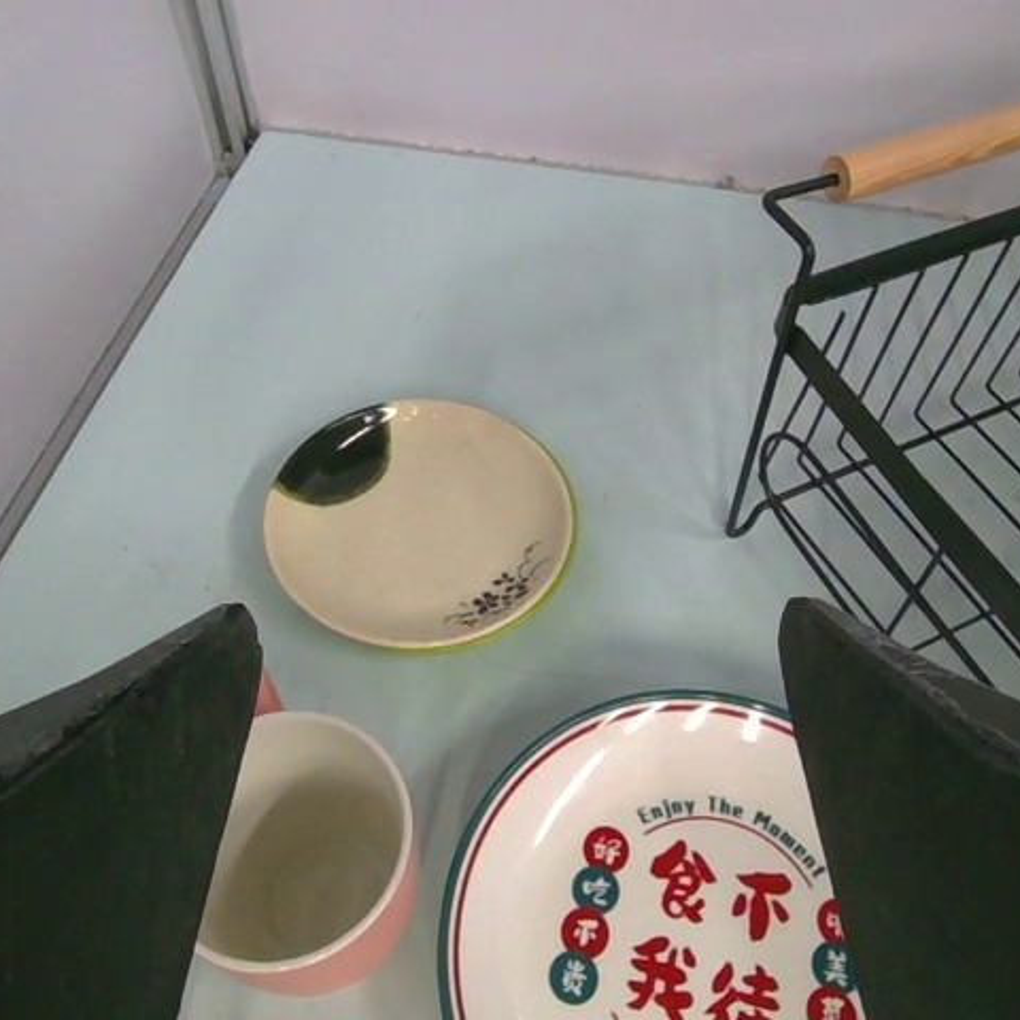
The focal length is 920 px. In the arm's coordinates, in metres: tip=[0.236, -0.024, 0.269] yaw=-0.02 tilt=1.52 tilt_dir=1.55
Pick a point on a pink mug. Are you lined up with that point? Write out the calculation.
Pink mug: pixel (315, 876)
Spot straight below the gripper: (505, 937)
Offset right in the picture ≈ -0.075 m
Offset up in the picture ≈ 0.022 m
Picture right, in the arm's axes = (cos(yaw), sin(yaw)) = (cos(-0.02), sin(-0.02)) = (1.000, -0.020)
Picture up, in the arm's axes = (-sin(yaw), cos(yaw)) = (0.020, 1.000)
Move = offset right × picture right + offset up × picture up = -0.075 × (1.000, -0.020) + 0.022 × (0.020, 1.000) = (-0.075, 0.024) m
Target = tip + move = (0.236, -0.024) + (-0.075, 0.024) = (0.161, 0.000) m
Distance to move = √((-0.075)² + 0.024²) = 0.079 m
Lined up (within 0.02 m)? 0.079 ≥ 0.02, so no
